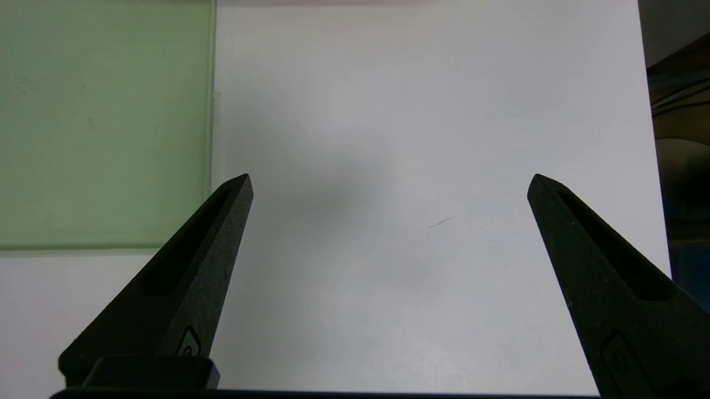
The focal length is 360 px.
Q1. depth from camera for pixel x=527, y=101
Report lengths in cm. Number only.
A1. 33.3

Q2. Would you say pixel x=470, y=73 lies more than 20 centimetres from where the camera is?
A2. yes

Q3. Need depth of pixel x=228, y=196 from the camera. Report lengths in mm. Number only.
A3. 106

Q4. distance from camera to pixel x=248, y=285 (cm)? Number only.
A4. 30.0

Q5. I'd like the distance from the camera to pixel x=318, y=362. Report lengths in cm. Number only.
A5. 29.4

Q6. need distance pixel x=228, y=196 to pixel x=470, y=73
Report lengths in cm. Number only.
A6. 29.4

